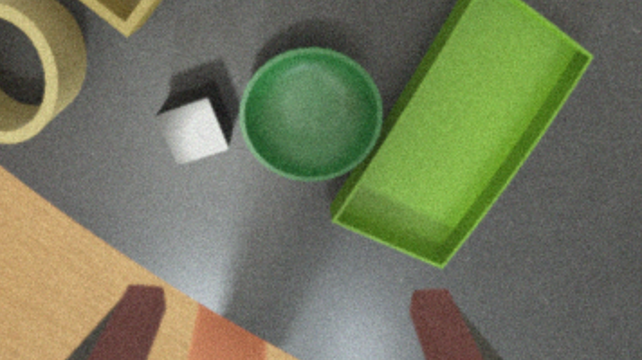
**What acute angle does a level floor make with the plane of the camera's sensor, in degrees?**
29°

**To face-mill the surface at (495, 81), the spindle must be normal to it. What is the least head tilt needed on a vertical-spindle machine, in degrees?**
0°

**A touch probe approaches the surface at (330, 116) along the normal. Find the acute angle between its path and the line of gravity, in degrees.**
1°

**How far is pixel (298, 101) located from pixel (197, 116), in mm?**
69 millimetres

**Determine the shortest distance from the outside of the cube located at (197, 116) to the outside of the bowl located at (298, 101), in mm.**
9 millimetres

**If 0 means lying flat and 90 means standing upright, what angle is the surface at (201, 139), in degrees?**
0°

